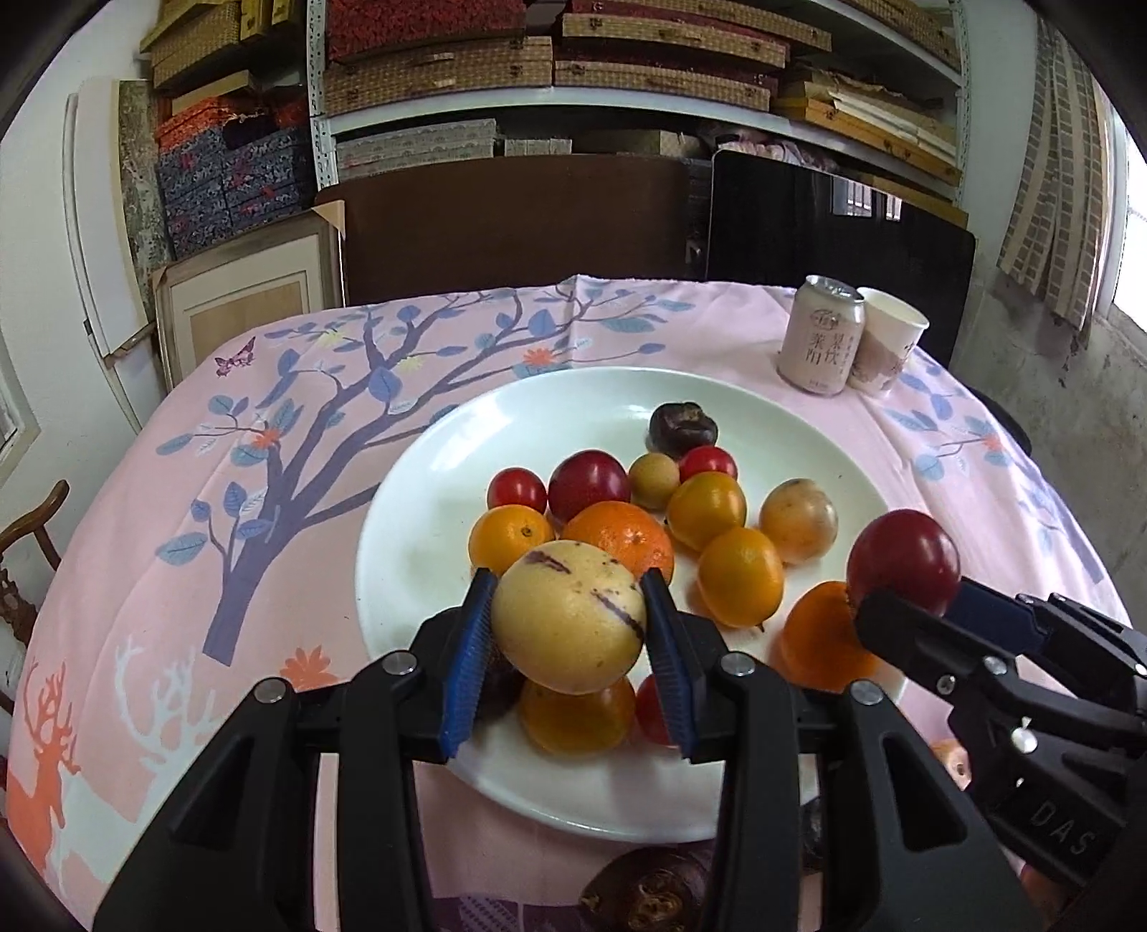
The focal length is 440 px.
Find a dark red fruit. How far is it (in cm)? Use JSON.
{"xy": [515, 487], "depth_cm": 19.7}
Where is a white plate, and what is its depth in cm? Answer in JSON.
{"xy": [639, 791], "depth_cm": 11.7}
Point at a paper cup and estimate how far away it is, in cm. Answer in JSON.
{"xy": [894, 325], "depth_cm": 27.1}
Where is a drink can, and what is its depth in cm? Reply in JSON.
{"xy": [826, 322], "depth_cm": 28.2}
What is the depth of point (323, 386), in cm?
31.5
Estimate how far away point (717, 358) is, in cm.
35.6
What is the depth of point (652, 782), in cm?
12.1
